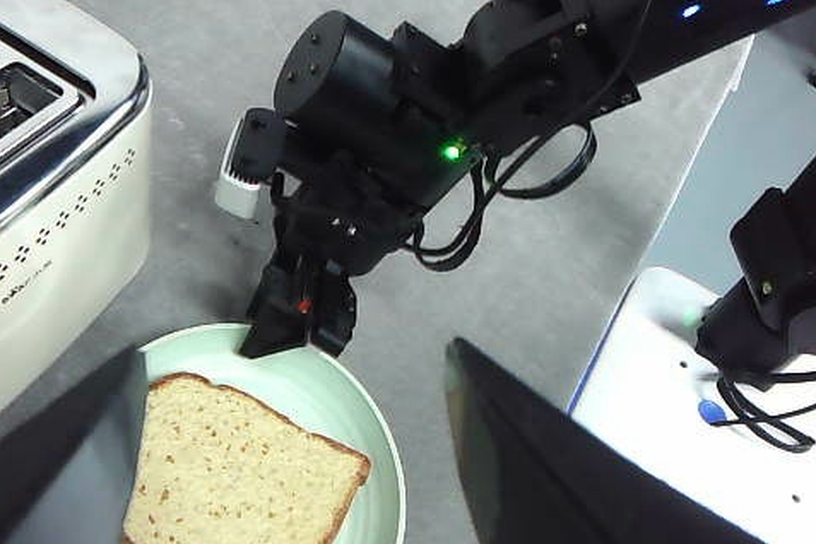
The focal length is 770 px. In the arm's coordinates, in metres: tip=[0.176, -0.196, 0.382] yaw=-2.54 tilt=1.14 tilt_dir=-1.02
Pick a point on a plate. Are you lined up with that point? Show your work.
Plate: pixel (380, 435)
Spot straight below the gripper: below the picture
Offset right in the picture ≈ 0.079 m
Offset up in the picture ≈ 0.148 m
Picture right, in the arm's axes = (cos(yaw), sin(yaw)) = (cos(-2.54), sin(-2.54)) = (-0.824, -0.566)
Picture up, in the arm's axes = (-sin(yaw), cos(yaw)) = (0.566, -0.824)
Move = offset right · picture right + offset up · picture up = 0.079 · (-0.824, -0.566) + 0.148 · (0.566, -0.824) = (0.019, -0.167) m
New position = tip + move = (0.176, -0.196) + (0.019, -0.167) = (0.195, -0.363) m
Length of the move = √(0.019² + (-0.167)²) = 0.168 m
Lined up (within 0.02 m)? 0.168 ≥ 0.02, so no
